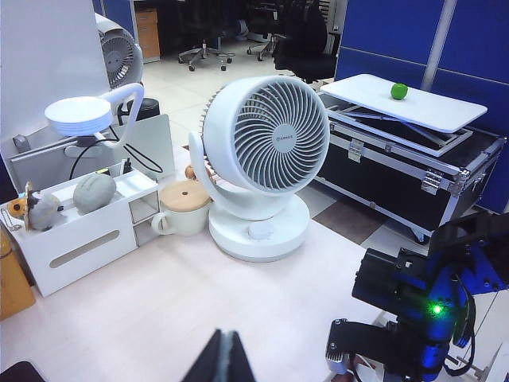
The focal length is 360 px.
Prompt: If the yellow block @ column 17, row 296 were slid straight toward the fan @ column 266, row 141, would it move right or left across the image?
Response: right

Prompt: If x-coordinates increased from the right edge toward the left edge, would the yellow block @ column 17, row 296 have a lower x-coordinate than the fan?
Response: no

Prompt: Scanning upward from the bottom edge of the image, which of the yellow block @ column 17, row 296 or the fan do you hit last?
Response: the fan

